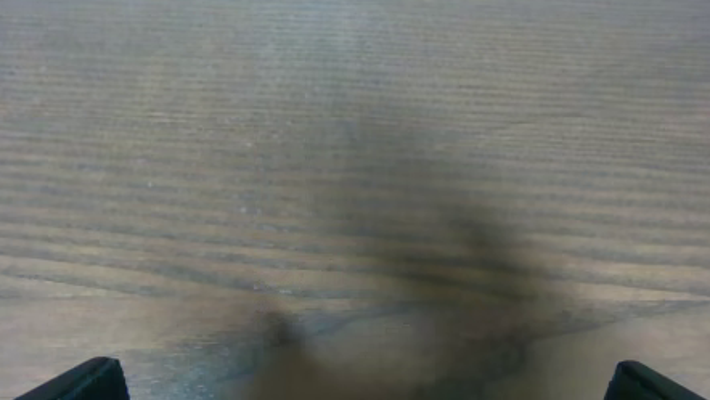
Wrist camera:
Q: From the camera, how far is the spot at pixel (474, 323) (cm)?
A: 18.3 cm
Q: Between the spot at pixel (665, 222) and the spot at pixel (609, 395), which is further from where the shot was taken?
A: The spot at pixel (665, 222)
Q: Distance between the spot at pixel (283, 183) and the spot at pixel (609, 395) please
(in cm)
A: 14.4 cm
Q: Does the spot at pixel (701, 331) fall at a range of less than 40 cm from the camera? Reply YES or NO.
A: YES
Q: What is the distance between the camera and the spot at pixel (346, 143) (cm)?
A: 21.9 cm
Q: depth of the spot at pixel (8, 166)
(in cm)
A: 21.3 cm
Q: Does the spot at pixel (283, 183) fall at a range of less than 40 cm from the camera? Reply YES or NO.
A: YES
